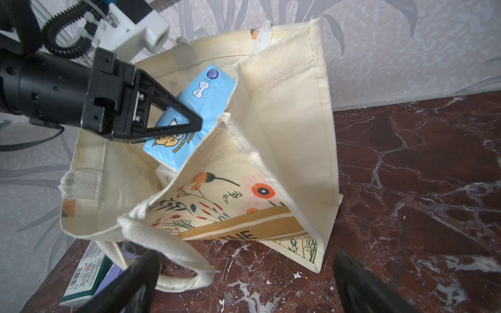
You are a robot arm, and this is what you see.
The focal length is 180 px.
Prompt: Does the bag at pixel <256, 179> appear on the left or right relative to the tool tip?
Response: right

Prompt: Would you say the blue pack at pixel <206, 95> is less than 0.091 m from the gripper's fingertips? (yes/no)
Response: no

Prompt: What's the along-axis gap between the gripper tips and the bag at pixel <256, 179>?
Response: 0.077 m

